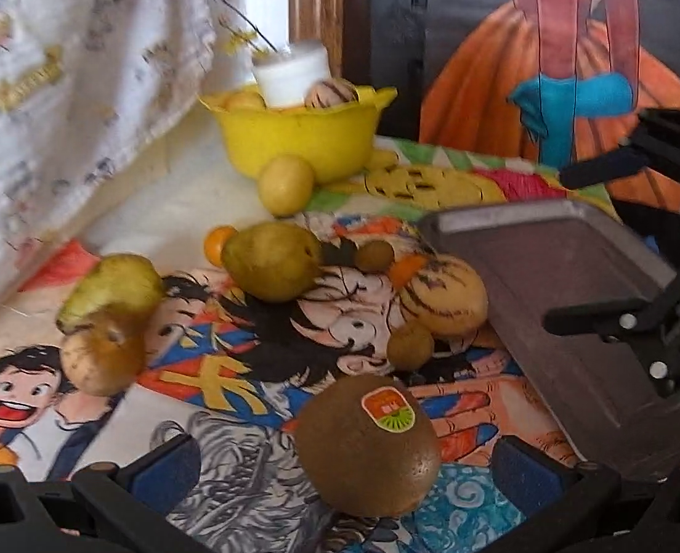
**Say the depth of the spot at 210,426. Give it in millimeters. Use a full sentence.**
Measured from the camera, the spot at 210,426 is 210 millimeters away.

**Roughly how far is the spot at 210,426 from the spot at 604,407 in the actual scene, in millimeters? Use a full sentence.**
The direct distance between the spot at 210,426 and the spot at 604,407 works out to 219 millimeters.

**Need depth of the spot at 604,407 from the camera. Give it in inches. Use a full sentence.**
The camera sees the spot at 604,407 at a depth of 8.9 inches.

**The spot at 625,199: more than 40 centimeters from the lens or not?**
yes

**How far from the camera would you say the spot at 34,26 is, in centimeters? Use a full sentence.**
The spot at 34,26 is at a depth of 21.2 centimeters.

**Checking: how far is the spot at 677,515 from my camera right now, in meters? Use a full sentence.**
In this image, the depth of the spot at 677,515 is roughly 0.063 meters.

